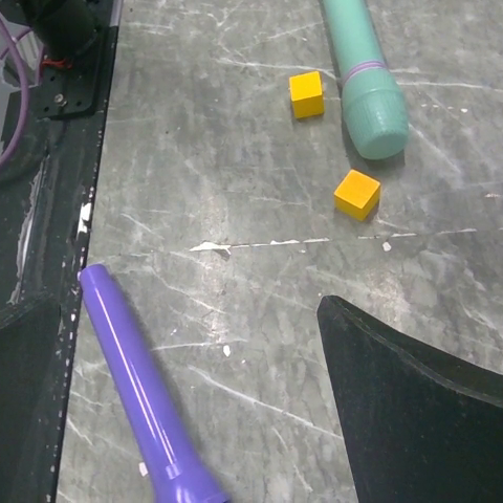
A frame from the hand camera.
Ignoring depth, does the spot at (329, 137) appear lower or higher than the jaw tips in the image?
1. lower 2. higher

2

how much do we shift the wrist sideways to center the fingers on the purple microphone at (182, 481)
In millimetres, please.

left by 7 millimeters

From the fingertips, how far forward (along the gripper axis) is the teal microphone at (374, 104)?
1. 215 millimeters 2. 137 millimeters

1

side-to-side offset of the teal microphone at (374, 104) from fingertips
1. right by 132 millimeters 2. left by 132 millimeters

1

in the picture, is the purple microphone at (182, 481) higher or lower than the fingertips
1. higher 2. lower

2

